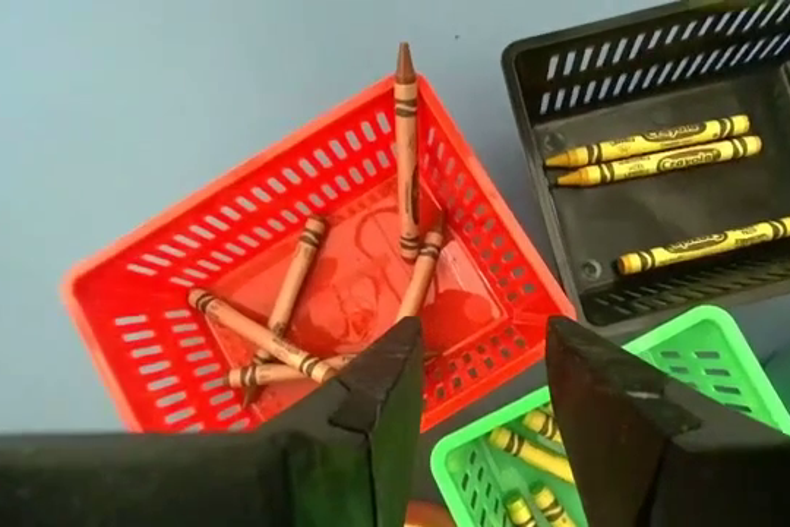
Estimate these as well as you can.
> Where is the red tray near (152, 286) left-right relative to the gripper fingers, and how far? A rough figure will do.
Left: 13 cm
> Given the gripper's current pointing direction, how far ahead of the fingertips is the red tray near (152, 286)? A rough figure will do.
8 cm
